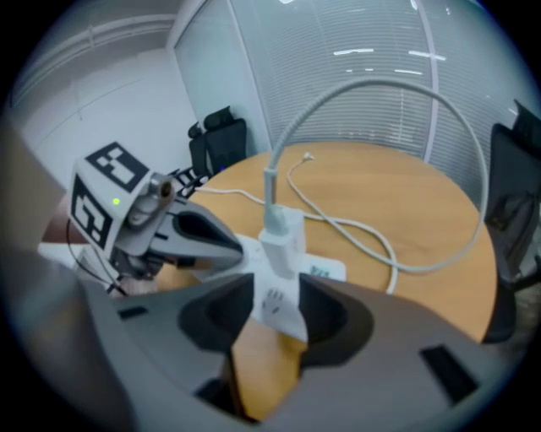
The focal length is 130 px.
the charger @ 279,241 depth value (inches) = 4
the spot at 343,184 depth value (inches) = 12
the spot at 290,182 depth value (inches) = 14
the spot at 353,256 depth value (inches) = 6
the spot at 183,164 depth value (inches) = 60
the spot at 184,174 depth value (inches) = 45
